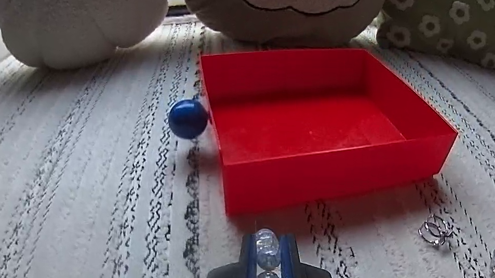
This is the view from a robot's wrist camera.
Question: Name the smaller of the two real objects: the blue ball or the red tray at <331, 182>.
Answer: The blue ball.

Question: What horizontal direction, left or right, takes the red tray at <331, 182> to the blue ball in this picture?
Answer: Left.

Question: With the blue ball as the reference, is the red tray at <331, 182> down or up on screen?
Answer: Down.

